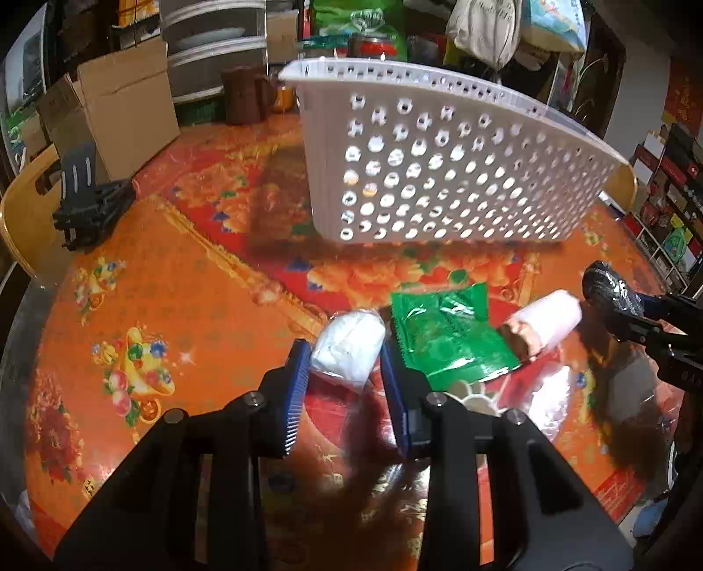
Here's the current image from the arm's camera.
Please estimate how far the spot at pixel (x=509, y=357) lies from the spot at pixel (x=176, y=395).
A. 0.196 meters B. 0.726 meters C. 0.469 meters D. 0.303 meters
A
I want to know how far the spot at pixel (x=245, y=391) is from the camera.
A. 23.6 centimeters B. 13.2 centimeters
B
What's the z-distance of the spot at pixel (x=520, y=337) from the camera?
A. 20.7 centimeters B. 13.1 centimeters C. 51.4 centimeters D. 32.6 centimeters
B
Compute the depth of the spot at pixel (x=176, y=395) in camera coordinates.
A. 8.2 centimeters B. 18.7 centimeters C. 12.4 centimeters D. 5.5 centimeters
C
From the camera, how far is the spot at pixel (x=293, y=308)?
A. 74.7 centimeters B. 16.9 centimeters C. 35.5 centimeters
B
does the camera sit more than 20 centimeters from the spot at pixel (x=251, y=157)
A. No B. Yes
B
